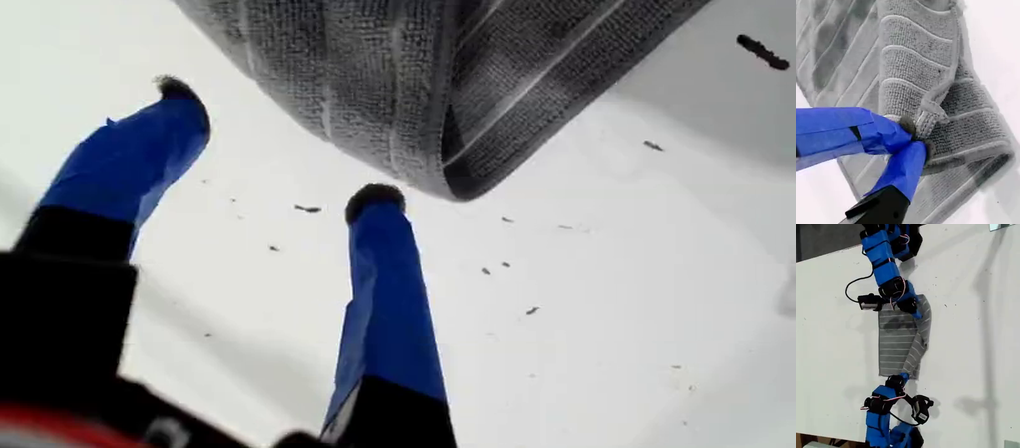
how far between the point at (933, 64) and the striped cloth seen at (915, 41)
(in centimetres) Leave out the unit.
Answer:
1.8
Camera distance of the striped cloth seen at (915, 41) in centimetres? Leave out the unit.
Answer:
18.5
What's the z-distance of the point at (977, 215) from the camera in centimetres? Leave out the unit.
Answer:
21.4
